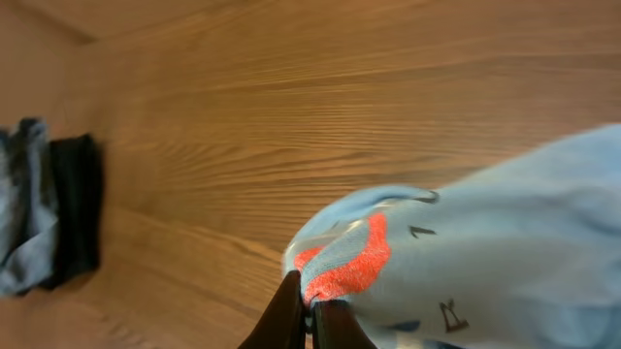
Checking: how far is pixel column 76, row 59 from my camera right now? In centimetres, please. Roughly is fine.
Somewhere near 81 cm.
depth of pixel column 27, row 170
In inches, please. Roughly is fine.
Approximately 20 in.
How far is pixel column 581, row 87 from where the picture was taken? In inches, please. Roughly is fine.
I'd say 10 in.
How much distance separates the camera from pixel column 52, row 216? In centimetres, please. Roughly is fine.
Maybe 49 cm.
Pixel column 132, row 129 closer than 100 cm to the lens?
Yes.
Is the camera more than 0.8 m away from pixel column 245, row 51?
No.
